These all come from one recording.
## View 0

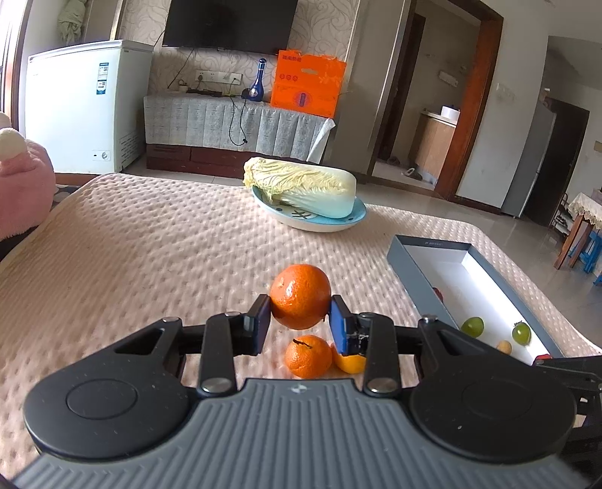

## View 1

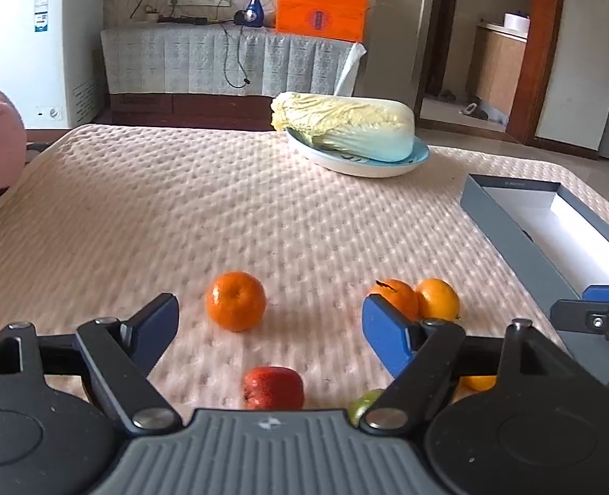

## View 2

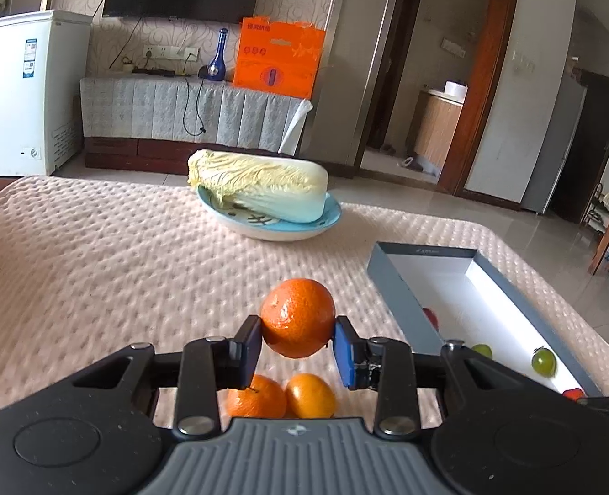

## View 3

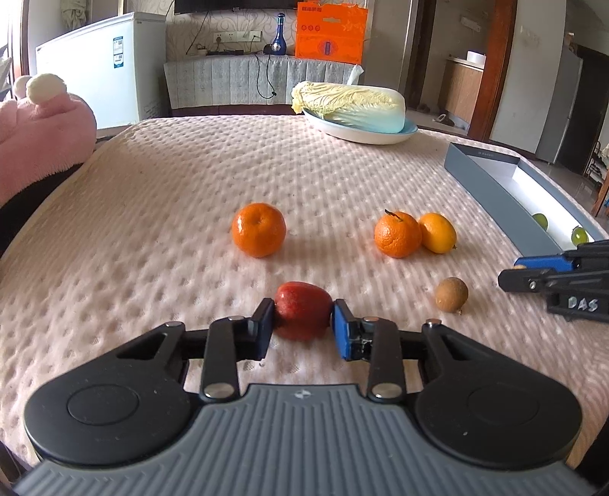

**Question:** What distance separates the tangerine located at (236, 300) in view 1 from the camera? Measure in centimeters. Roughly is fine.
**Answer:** 25

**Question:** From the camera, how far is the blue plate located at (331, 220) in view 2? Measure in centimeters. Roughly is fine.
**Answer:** 47

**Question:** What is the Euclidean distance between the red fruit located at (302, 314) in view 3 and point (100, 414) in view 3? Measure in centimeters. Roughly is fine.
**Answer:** 11

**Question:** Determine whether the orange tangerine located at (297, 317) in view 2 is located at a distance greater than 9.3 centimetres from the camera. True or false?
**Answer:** True

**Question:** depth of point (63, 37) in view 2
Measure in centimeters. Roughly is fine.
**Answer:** 111

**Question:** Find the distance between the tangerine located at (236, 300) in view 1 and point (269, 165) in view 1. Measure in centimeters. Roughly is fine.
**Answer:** 28

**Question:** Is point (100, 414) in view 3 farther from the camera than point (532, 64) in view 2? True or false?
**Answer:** False

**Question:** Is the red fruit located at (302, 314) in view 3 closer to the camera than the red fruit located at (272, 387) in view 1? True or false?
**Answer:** True

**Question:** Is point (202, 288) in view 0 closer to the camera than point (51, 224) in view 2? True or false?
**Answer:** True

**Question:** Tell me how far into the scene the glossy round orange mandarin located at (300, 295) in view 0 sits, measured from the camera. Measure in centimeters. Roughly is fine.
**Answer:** 14

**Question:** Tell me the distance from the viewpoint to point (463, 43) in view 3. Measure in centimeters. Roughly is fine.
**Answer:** 251

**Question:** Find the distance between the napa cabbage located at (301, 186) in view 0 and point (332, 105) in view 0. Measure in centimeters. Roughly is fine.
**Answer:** 136

